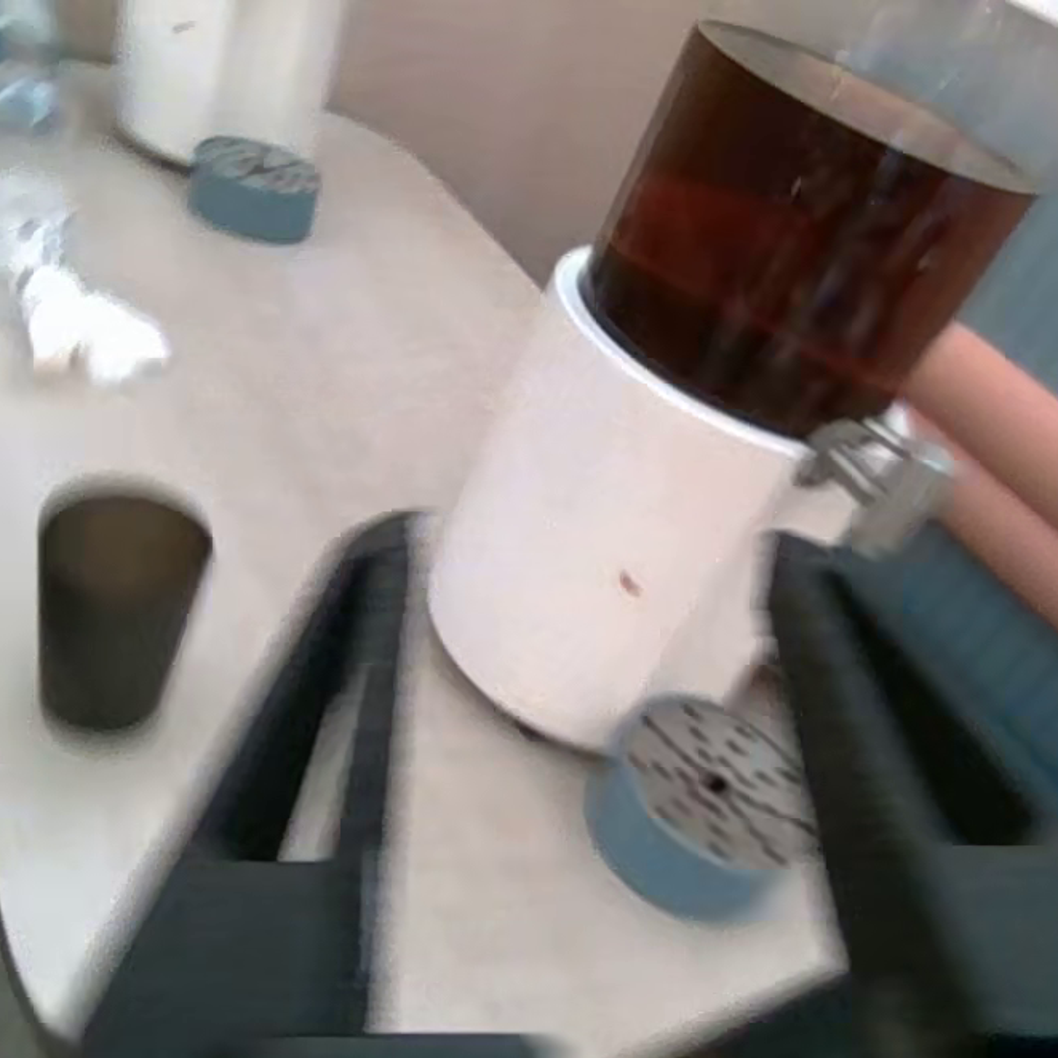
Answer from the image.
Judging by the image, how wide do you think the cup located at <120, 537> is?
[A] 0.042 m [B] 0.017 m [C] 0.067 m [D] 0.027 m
C

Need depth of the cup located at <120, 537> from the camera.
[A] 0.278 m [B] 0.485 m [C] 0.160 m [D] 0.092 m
B

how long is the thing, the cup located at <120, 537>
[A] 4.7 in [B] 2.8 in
A

